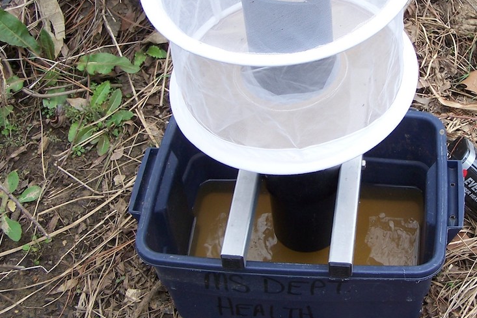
What is the distance between the camera and the dark blue plastic bin located at x=298, y=280? Measure in centimeters.
It's 92.0 cm away.
Could you figure out which of the surface at x=1, y=231 and the fine white mesh located at x=284, y=21 is farther away?
My answer is the surface at x=1, y=231.
For this photo, is the surface at x=230, y=79 or the surface at x=211, y=228 closer to the camera?
The surface at x=230, y=79 is closer to the camera.
Do you think the mosquito trap located at x=293, y=121 or the surface at x=40, y=296 is closer to the camera?
Should be the mosquito trap located at x=293, y=121.
